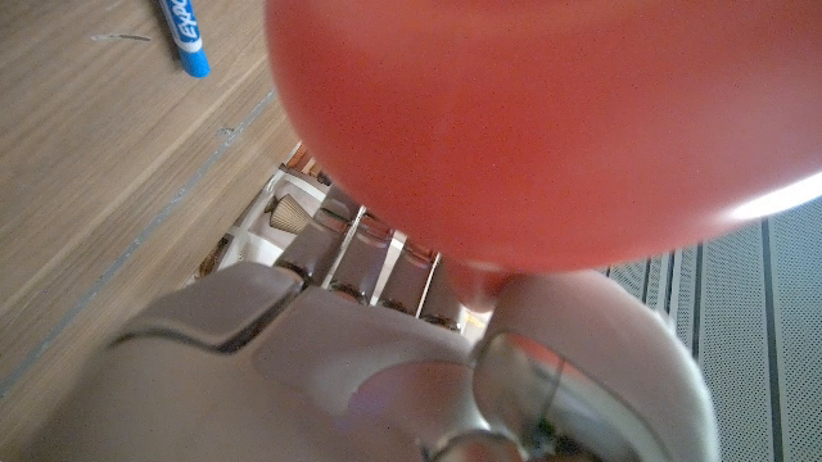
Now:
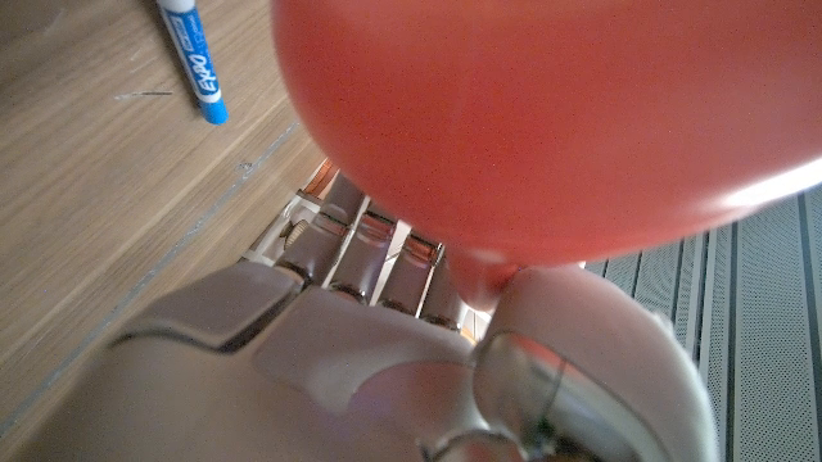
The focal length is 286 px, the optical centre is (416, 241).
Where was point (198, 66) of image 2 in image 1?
[178, 6]
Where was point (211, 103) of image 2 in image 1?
[192, 52]
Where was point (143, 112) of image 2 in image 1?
[121, 57]
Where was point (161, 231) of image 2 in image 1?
[144, 196]
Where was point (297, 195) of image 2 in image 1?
[280, 170]
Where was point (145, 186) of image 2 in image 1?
[127, 143]
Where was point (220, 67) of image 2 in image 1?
[200, 13]
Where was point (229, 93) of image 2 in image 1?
[209, 45]
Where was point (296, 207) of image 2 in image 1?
[279, 181]
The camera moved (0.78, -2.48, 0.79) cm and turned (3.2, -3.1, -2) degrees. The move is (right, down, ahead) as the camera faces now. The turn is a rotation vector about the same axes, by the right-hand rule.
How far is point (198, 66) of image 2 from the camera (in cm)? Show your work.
In image 1: (178, 6)
Lens distortion: small, but non-square pixels can throw off triangulation
Depth ≈ 18.9 cm
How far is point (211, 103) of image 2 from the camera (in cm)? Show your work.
In image 1: (192, 52)
Lens distortion: small, but non-square pixels can throw off triangulation
Depth ≈ 22.0 cm
